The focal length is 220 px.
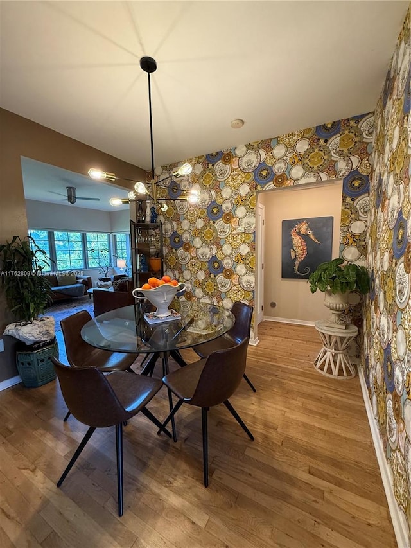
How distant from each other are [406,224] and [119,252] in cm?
859

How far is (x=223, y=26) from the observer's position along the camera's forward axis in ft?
4.59

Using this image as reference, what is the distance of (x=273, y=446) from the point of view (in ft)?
5.11

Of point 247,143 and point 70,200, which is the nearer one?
point 247,143

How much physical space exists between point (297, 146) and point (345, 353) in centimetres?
245

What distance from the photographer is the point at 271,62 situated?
5.52 ft

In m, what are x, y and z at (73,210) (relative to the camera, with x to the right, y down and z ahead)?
(-4.23, -2.04, 7.11)

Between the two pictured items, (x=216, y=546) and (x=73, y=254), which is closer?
(x=216, y=546)

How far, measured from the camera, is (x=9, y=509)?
120 cm

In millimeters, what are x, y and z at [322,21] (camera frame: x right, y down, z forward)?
(726, -1564, 1376)

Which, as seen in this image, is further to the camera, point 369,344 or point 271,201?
point 271,201

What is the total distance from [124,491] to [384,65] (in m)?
3.44

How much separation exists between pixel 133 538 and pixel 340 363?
7.48 feet

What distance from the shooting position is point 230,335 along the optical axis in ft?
7.32

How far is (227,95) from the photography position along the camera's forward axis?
2033 millimetres

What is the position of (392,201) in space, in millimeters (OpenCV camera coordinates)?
(1225, -476, 1458)

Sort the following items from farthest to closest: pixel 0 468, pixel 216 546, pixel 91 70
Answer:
pixel 91 70 → pixel 0 468 → pixel 216 546

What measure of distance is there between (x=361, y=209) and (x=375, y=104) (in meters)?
0.99

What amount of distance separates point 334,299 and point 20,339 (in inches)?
129

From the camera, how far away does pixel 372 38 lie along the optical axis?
1501mm

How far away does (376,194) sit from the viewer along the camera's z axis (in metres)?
2.05

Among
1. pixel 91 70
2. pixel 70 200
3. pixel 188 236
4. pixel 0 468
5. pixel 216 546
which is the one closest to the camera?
pixel 216 546

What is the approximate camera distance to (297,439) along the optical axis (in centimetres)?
161
